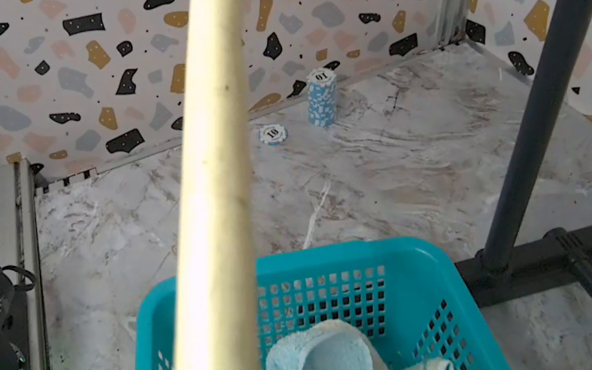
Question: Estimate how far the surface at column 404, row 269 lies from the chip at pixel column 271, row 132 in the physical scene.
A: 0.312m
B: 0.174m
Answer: A

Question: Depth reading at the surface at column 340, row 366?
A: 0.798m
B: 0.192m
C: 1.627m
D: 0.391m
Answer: D

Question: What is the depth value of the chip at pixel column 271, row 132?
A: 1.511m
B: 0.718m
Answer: B

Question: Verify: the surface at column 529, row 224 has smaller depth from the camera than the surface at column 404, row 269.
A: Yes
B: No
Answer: B

